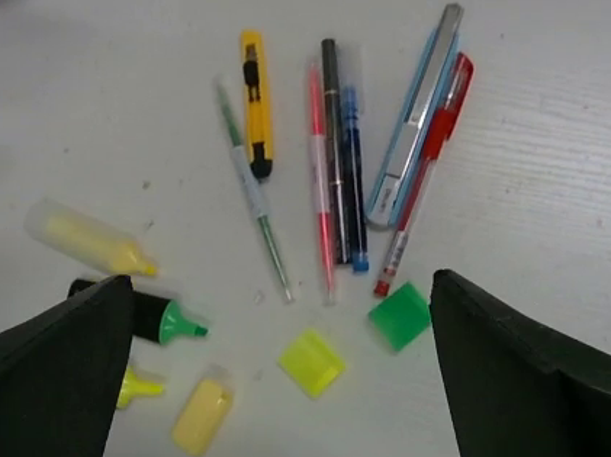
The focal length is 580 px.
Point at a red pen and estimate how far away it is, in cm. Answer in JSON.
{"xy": [446, 115], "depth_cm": 33.0}
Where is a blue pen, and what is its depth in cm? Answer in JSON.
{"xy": [349, 64], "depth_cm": 35.5}
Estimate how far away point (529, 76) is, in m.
0.331
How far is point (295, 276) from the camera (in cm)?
34.3
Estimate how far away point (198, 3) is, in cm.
39.5
